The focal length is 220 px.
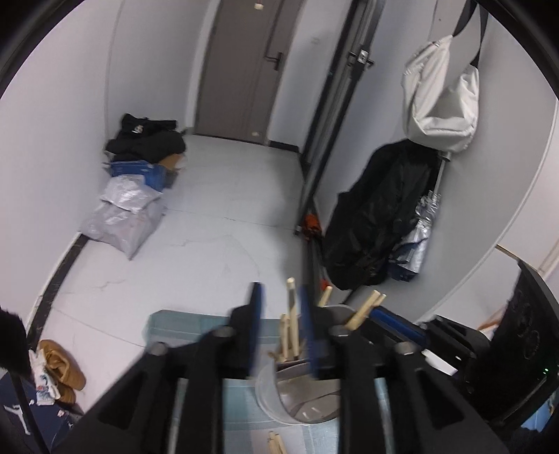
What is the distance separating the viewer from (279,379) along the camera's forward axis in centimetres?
17.7

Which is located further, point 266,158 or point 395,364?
point 266,158

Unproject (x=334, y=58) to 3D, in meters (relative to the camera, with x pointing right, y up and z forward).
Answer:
(0.507, 1.654, 1.415)

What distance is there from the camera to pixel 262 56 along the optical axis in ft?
5.207

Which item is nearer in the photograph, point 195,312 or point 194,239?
point 195,312

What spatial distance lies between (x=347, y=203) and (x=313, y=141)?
1540 mm

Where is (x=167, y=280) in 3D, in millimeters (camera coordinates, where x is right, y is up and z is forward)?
(-466, -176, 800)

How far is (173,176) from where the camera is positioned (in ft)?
4.443

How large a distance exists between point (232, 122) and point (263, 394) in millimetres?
2438

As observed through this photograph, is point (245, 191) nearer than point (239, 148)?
Yes

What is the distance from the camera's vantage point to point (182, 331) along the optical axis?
29.6cm

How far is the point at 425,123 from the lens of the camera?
0.303 meters

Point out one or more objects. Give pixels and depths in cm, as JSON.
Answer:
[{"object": "metal holder", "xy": [297, 395], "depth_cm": 17.8}]

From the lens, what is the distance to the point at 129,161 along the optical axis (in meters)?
0.839

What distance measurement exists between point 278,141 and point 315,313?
245.2 centimetres

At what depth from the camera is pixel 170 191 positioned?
1241mm

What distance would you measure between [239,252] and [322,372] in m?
0.979

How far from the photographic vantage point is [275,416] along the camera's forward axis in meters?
0.213
